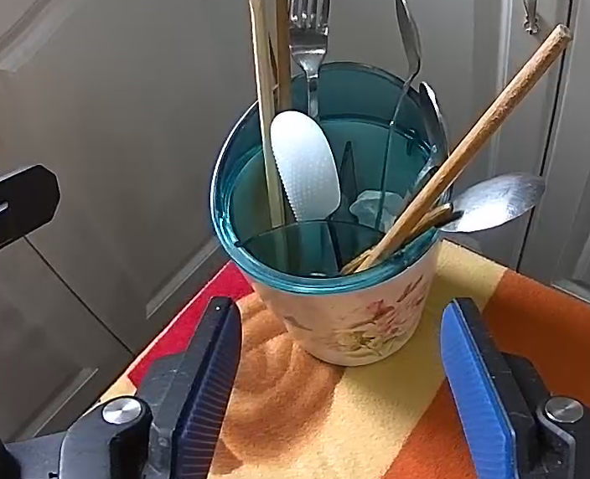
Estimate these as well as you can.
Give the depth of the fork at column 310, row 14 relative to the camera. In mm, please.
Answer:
257 mm
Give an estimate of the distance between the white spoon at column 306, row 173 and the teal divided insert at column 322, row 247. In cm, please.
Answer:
5.0 cm
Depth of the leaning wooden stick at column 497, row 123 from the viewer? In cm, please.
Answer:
14.4 cm
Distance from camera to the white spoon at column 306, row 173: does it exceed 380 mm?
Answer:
no
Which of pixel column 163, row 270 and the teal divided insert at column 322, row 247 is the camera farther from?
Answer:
pixel column 163, row 270
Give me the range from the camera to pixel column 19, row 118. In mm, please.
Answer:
518 mm
